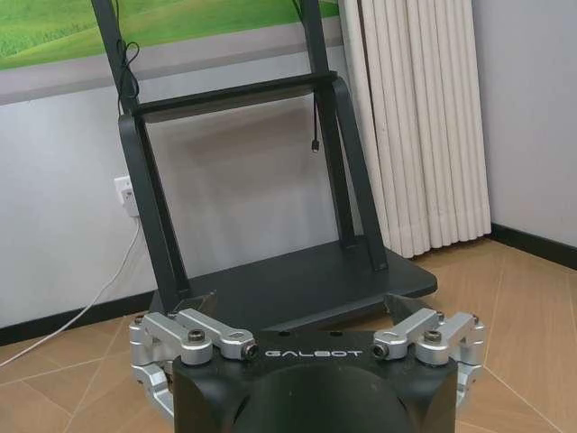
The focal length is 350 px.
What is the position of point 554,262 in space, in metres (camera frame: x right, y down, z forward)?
(0.727, 0.116, 0.935)

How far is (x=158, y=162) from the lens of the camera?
1.05m

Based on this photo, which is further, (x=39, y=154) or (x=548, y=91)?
(x=39, y=154)

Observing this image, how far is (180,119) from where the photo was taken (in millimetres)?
1037

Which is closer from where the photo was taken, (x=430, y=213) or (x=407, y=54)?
(x=407, y=54)

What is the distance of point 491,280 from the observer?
35.97 inches

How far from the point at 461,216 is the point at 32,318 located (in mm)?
1366

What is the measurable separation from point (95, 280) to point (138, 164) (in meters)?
0.51

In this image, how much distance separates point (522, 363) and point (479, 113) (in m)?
0.72

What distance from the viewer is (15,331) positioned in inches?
42.14

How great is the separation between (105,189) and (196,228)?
0.936 feet

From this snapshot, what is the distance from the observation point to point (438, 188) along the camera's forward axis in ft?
3.50

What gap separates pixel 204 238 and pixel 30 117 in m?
0.58

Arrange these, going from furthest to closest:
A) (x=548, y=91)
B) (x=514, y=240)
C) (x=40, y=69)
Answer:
(x=514, y=240)
(x=40, y=69)
(x=548, y=91)

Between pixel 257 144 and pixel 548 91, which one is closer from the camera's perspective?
pixel 548 91

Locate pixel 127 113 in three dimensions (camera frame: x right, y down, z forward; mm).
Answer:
(-359, -245, 808)

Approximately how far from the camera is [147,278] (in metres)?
1.11

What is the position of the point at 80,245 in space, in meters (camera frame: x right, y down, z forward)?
(-0.613, 0.079, 1.059)

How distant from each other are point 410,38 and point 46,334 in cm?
138.7

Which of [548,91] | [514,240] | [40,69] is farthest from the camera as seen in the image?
[514,240]

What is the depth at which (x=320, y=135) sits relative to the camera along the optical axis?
109.8 cm

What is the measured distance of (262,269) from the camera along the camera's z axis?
3.478 feet

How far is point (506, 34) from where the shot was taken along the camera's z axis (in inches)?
36.39
